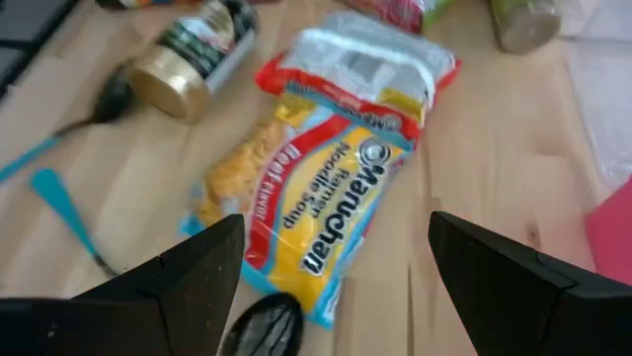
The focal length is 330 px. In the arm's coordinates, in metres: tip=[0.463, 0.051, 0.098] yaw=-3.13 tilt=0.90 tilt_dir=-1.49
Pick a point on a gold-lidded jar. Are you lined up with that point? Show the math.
Gold-lidded jar: pixel (193, 59)
Spot straight below the gripper: (346, 296)
Error right in the image ≈ -0.107 m
Error up in the image ≈ 0.157 m
Image right, in the arm's axes = (cos(yaw), sin(yaw)) = (cos(-3.13), sin(-3.13)) = (-1.000, -0.012)
Image up, in the arm's axes = (-sin(yaw), cos(yaw)) = (0.012, -1.000)
Move = error right × image right + error up × image up = -0.107 × (-1.000, -0.012) + 0.157 × (0.012, -1.000) = (0.109, -0.156) m
Target = tip + move = (0.463, 0.051) + (0.109, -0.156) = (0.572, -0.105) m
Distance to move = √(0.109² + (-0.156)²) = 0.190 m
Lined up (within 0.02 m)? 0.190 ≥ 0.02, so no
